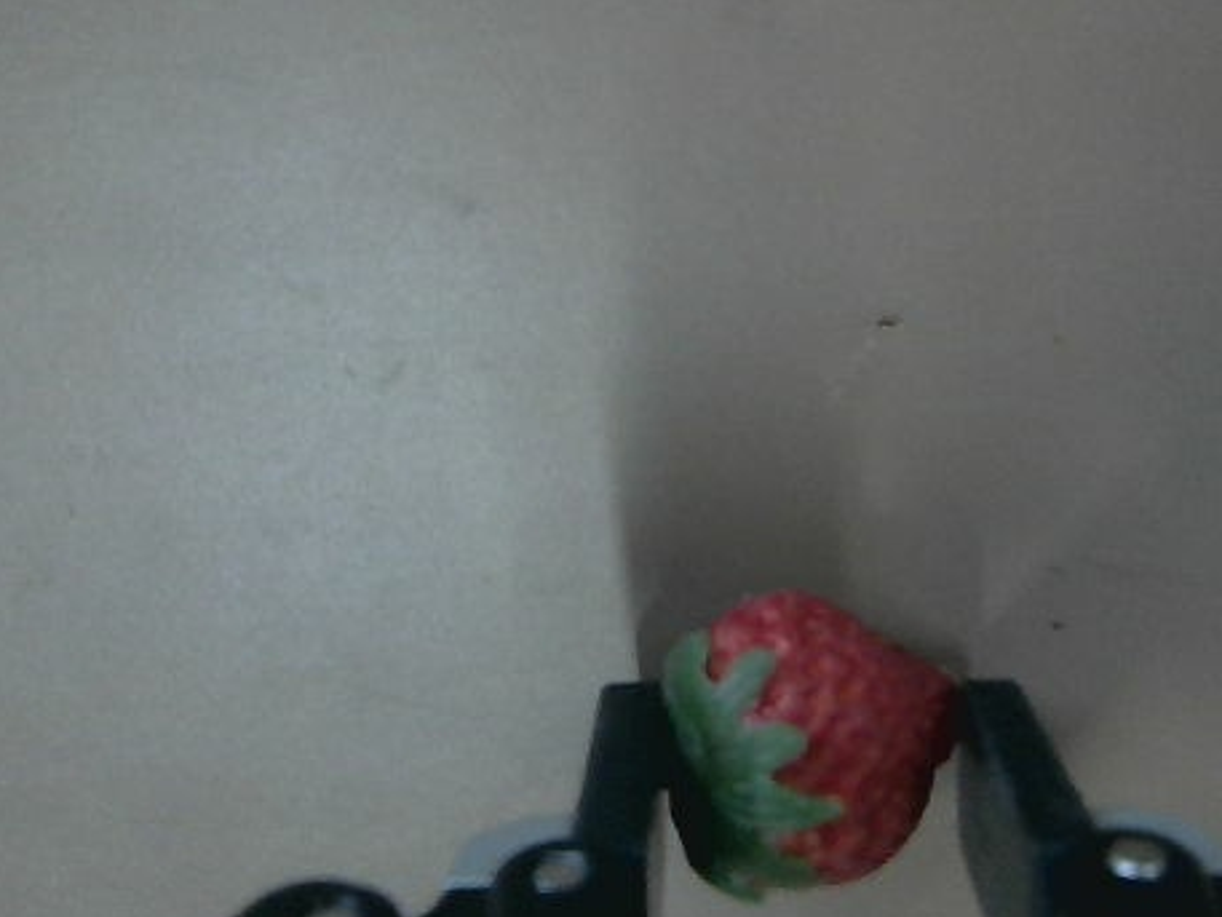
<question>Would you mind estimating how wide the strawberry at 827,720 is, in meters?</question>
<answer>0.032 m</answer>
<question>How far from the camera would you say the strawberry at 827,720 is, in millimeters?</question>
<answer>136 mm</answer>
